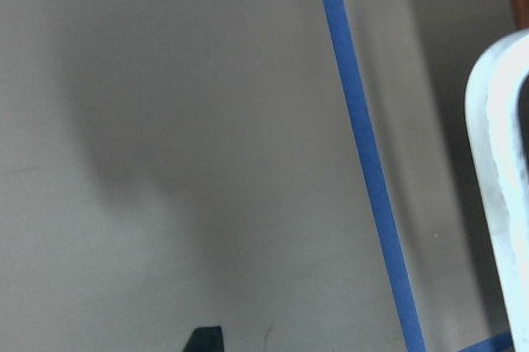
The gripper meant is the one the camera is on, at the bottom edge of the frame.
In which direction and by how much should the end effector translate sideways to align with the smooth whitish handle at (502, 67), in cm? right 2.4 cm
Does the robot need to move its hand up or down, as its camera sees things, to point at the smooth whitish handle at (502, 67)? up
